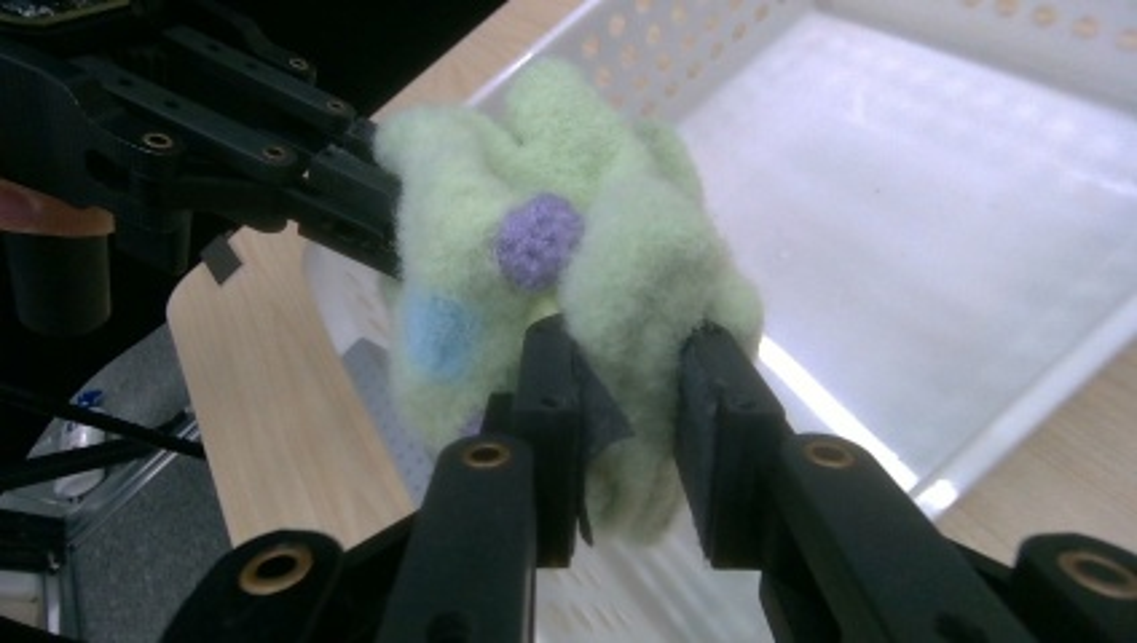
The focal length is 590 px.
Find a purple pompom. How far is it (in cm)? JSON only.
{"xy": [543, 226], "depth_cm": 8.9}
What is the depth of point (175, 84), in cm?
16.1
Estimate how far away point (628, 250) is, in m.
0.085
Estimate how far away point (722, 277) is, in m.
0.093
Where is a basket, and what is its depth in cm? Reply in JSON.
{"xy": [910, 127], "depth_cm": 24.9}
